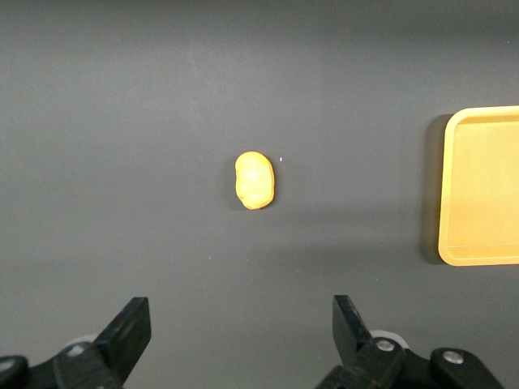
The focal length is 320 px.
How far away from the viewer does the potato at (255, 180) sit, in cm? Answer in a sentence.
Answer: The potato at (255, 180) sits 50 cm from the camera.
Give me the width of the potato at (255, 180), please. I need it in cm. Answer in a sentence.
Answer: The width of the potato at (255, 180) is 7 cm.
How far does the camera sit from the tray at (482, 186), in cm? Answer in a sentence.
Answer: The camera is separated from the tray at (482, 186) by 53 cm.
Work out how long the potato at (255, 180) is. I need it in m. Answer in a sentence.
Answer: From one end to the other, the potato at (255, 180) is roughly 0.09 m.
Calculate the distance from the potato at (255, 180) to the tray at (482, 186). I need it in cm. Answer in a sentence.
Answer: The potato at (255, 180) and the tray at (482, 186) are 39 cm apart.
